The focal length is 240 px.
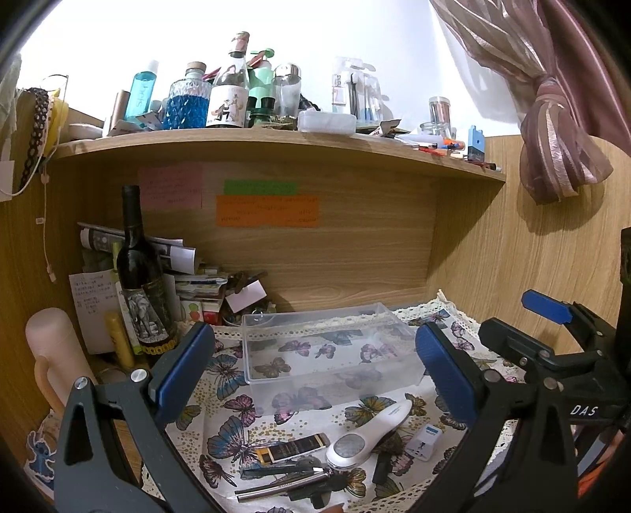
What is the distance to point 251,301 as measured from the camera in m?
0.427

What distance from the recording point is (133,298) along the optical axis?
254mm

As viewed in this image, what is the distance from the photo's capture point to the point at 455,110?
1.604 feet

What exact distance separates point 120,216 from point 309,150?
1.334ft

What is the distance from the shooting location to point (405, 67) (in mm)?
466

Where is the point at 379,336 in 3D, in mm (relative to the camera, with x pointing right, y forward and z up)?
(124, 445, -158)

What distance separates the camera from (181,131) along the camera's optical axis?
208 mm

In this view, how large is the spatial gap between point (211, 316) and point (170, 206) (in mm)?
228

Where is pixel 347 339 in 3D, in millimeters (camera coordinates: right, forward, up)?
(61, 448, -163)

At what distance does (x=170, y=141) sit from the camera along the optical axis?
0.208 meters

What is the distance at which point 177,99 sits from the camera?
0.728 ft

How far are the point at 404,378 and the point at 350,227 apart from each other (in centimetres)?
32.8

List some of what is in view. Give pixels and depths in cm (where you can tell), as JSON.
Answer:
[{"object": "curtain", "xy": [560, 118]}, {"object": "white plug adapter", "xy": [426, 442], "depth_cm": 21.1}, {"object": "crowded wooden shelf", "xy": [275, 142], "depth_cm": 24.5}, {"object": "empty clear plastic box", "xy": [327, 347]}, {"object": "butterfly cloth", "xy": [221, 386], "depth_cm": 29.6}, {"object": "pink flask", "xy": [53, 347]}]

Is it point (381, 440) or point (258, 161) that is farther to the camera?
point (258, 161)

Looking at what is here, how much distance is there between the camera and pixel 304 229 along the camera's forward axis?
0.497 metres

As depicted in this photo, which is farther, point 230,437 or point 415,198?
point 415,198

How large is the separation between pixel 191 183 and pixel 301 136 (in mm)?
278

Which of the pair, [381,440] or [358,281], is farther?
[358,281]
